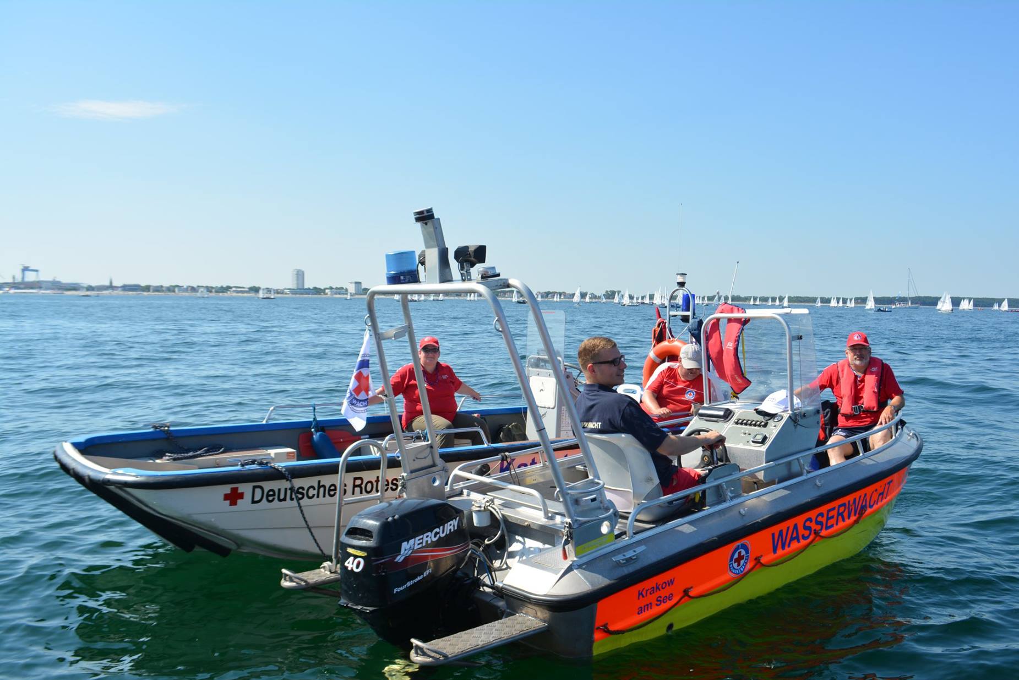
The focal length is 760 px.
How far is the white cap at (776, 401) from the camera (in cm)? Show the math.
Edges: (756, 409), (799, 399)
Real span ≈ 35.5 cm
Span in the image = √((799 − 756)² + (409 − 399)²) = 44 px
Depth = focal length × real span / span in the image = 760 × 35.5 / 44 = 613.2 cm
